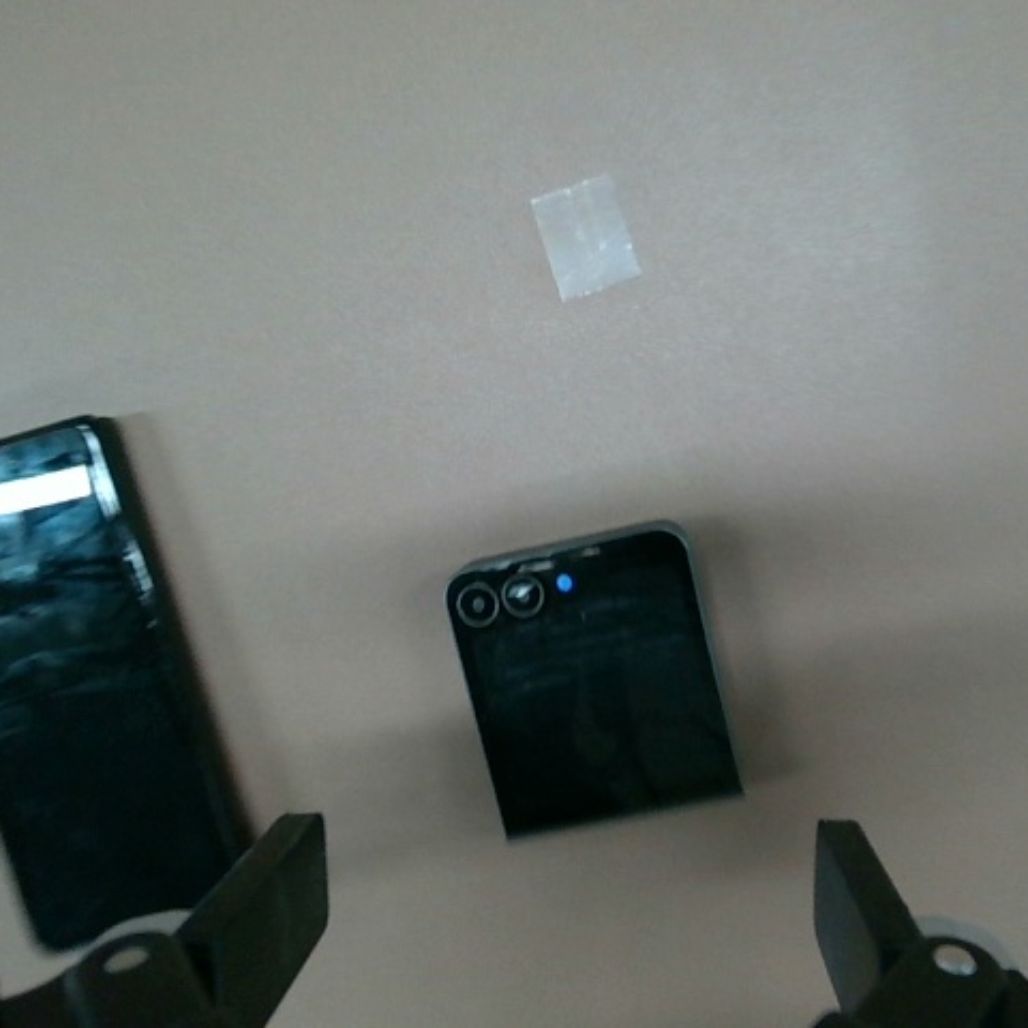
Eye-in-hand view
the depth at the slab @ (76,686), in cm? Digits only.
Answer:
24.7
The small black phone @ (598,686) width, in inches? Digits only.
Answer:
2.7
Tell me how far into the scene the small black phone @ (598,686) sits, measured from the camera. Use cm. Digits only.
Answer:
23.5
